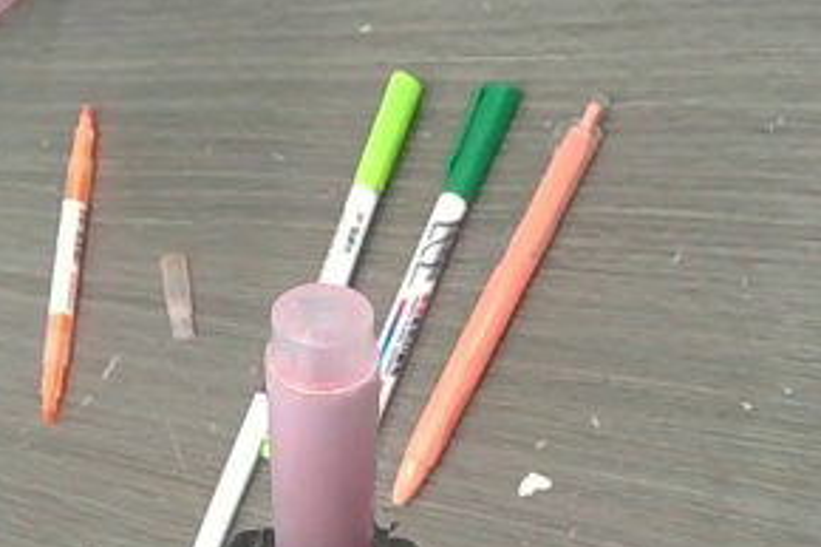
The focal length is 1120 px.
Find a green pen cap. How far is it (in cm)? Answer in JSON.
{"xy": [494, 106], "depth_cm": 36.9}
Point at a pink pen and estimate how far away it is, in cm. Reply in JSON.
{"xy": [324, 327], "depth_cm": 10.7}
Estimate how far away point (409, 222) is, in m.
0.39
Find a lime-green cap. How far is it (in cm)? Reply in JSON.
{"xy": [403, 92], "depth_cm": 38.4}
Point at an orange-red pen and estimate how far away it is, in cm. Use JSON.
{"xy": [72, 236], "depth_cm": 45.9}
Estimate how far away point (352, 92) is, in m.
0.41
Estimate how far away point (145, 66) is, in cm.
46.6
